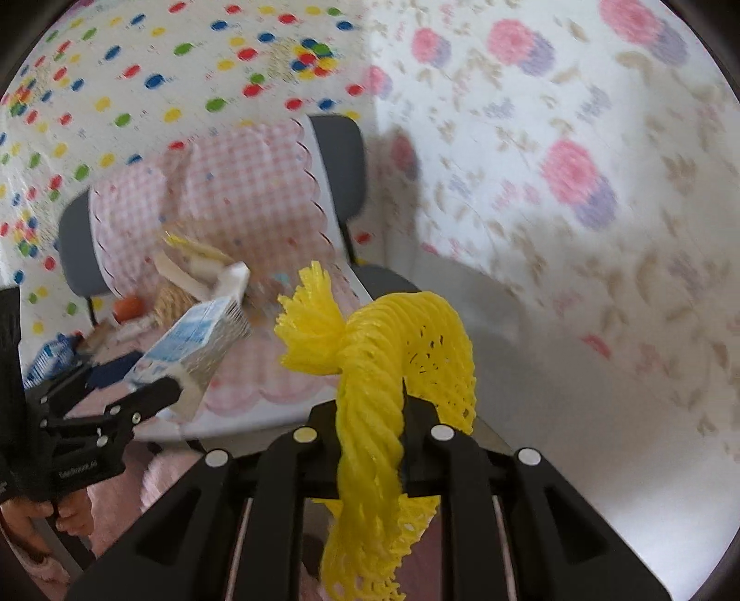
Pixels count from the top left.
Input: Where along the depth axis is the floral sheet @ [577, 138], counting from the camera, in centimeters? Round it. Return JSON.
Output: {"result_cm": 28}
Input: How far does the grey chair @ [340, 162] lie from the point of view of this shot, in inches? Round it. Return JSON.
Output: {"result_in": 21}
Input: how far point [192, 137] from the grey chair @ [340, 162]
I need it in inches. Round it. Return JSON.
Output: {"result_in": 17}
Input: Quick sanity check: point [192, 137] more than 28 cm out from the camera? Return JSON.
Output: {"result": true}
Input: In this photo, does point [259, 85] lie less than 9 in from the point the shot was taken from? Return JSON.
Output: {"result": false}
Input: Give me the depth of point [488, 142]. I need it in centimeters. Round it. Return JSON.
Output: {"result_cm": 45}
